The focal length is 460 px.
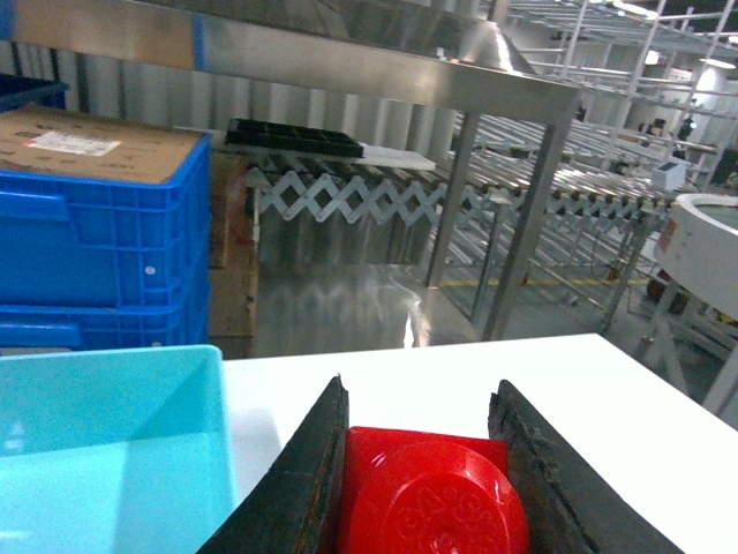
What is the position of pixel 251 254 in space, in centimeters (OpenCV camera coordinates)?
(-30.0, -7.9, 111.2)

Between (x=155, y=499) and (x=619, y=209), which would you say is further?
(x=619, y=209)

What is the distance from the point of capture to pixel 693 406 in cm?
68.4

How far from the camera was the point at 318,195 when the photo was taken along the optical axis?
1.569 m

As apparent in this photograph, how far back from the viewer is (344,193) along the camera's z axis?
1571 mm

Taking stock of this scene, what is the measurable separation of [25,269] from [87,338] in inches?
4.09

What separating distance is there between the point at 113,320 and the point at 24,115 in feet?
1.432

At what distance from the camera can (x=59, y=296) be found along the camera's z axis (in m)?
0.548

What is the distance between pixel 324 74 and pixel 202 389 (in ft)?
1.911

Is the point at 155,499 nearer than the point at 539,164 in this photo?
Yes

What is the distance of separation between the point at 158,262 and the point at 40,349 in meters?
0.185

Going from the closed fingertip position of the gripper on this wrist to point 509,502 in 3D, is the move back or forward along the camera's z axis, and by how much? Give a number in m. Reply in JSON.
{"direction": "back", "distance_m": 0.027}

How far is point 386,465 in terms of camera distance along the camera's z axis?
0.074 m

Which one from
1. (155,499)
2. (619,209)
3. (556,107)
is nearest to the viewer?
(155,499)

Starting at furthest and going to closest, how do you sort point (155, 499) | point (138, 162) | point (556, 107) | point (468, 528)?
point (556, 107) > point (138, 162) > point (155, 499) > point (468, 528)

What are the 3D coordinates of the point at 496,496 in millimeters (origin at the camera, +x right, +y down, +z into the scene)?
(20, 35, 76)

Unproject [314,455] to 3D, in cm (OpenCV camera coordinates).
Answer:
(-1.0, 2.7, 7.4)

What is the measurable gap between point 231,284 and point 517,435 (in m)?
1.010

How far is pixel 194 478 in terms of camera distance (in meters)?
0.414

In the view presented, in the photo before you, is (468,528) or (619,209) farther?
(619,209)

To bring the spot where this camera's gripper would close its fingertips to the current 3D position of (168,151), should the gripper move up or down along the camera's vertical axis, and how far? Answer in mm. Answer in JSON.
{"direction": "up", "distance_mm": 234}

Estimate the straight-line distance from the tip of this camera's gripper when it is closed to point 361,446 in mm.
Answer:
21

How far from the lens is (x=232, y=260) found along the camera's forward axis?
1064 millimetres

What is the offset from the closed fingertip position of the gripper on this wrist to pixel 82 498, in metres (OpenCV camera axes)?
(-0.258, 0.155, 0.288)

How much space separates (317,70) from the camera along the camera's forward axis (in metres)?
0.778

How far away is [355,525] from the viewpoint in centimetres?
6.7

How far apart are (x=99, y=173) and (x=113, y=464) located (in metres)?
0.336
